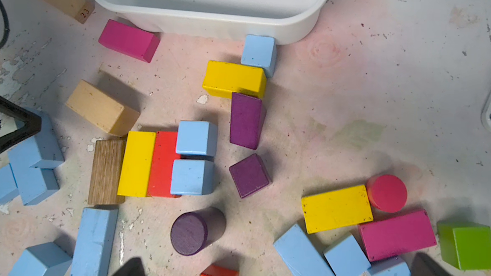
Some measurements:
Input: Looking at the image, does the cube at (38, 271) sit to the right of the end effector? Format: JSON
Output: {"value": false}
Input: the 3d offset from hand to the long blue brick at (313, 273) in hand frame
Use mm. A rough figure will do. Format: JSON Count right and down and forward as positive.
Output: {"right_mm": 35, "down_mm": 141, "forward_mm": 96}
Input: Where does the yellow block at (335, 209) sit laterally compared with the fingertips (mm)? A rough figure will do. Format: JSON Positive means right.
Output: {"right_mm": 56}
